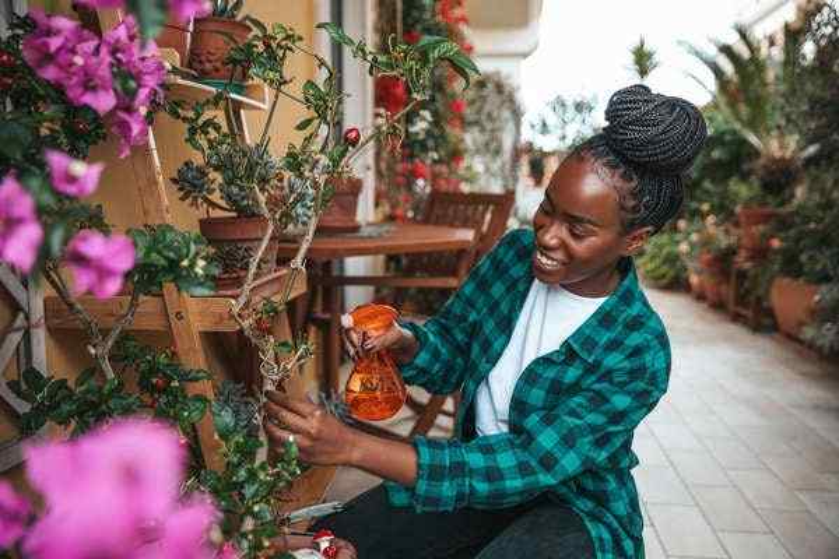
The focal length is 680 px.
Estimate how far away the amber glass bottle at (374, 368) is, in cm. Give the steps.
Edges: (373, 303), (375, 421)
Actual size ≈ 19.2 cm
Size in the image = sqrt((375 - 373)^2 + (421 - 303)^2) = 118 px
Depth = focal length * actual size / size in the image = 680 * 19.2 / 118 = 110.6 cm
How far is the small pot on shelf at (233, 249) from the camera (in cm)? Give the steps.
Edges: (204, 238), (276, 238)
Actual size ≈ 13.8 cm
Size in the image = 276 - 204 = 72 px
Depth = focal length * actual size / size in the image = 680 * 13.8 / 72 = 130.3 cm
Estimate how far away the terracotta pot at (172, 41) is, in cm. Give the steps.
Edges: (181, 22), (181, 65)
Actual size ≈ 8.0 cm
Size in the image = 65 - 22 = 43 px
Depth = focal length * actual size / size in the image = 680 * 8.0 / 43 = 126.5 cm
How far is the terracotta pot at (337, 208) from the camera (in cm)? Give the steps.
Edges: (340, 179), (340, 232)
Actual size ≈ 18.8 cm
Size in the image = 232 - 179 = 53 px
Depth = focal length * actual size / size in the image = 680 * 18.8 / 53 = 241.2 cm
